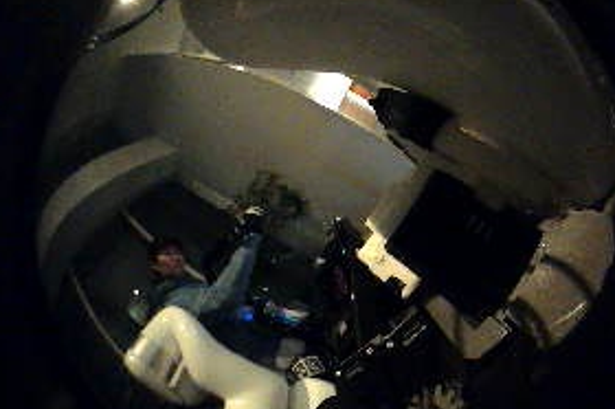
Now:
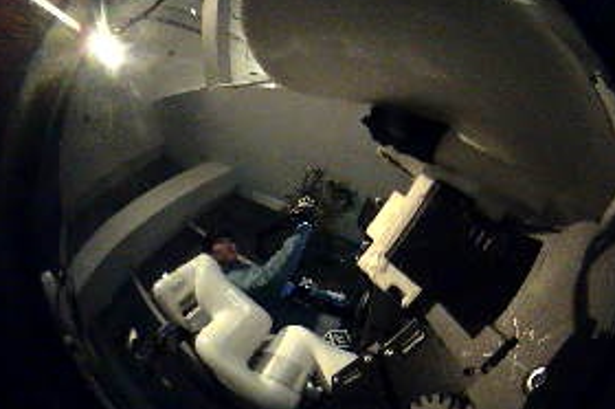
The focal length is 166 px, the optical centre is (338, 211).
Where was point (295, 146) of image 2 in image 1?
[251, 141]
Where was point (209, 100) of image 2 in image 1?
[171, 68]
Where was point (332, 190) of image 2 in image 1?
[282, 196]
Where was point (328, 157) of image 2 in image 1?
[285, 160]
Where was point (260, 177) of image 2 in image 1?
[204, 166]
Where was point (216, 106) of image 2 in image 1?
[176, 77]
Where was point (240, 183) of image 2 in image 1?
[181, 170]
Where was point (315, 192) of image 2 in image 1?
[264, 196]
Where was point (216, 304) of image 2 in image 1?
[229, 387]
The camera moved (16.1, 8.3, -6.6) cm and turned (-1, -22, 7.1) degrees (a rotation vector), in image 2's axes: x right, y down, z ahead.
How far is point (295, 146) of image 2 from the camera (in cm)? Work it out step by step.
In image 1: (251, 141)
Lens distortion: too large to triangulate
Depth by eye ≈ 198.0 cm
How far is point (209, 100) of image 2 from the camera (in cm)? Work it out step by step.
In image 1: (171, 68)
Lens distortion: too large to triangulate
Depth by eye ≈ 195.5 cm
